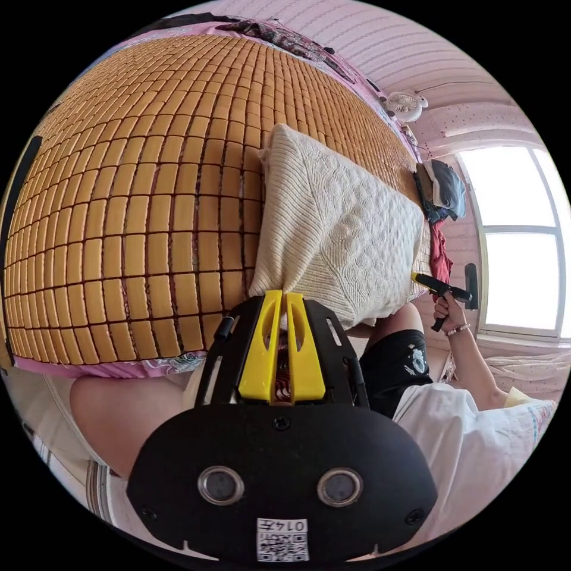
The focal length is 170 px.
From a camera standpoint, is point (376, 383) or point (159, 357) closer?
point (159, 357)

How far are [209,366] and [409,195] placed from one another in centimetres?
72.1

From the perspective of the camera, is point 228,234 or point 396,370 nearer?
point 228,234

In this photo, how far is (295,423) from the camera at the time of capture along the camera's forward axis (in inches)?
1.78

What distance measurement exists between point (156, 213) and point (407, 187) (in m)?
0.725

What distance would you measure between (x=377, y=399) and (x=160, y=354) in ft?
1.101

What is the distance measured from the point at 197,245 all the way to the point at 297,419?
0.142 m

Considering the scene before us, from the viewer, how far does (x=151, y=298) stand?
0.368 ft

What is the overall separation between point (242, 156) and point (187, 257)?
4.86 inches

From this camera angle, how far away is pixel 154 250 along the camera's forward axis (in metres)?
0.112

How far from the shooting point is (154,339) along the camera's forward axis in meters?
0.114

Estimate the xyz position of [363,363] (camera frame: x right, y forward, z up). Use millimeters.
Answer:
(182, 355, -173)

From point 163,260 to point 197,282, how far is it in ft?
0.116

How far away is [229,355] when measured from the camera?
0.073 m

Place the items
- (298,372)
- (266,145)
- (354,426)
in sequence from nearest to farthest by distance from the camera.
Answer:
(354,426)
(298,372)
(266,145)

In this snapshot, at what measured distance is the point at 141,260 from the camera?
106 millimetres

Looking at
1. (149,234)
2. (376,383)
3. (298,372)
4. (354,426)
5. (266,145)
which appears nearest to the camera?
(354,426)

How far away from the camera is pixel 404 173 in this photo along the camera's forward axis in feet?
1.478

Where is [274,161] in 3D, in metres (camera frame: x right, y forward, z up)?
(-0.010, 0.116, 0.108)

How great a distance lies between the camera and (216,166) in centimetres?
13.1

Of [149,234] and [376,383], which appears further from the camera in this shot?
[376,383]

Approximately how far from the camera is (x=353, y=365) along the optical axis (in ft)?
0.233

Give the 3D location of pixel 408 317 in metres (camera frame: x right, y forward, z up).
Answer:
(0.343, 0.399, -0.074)
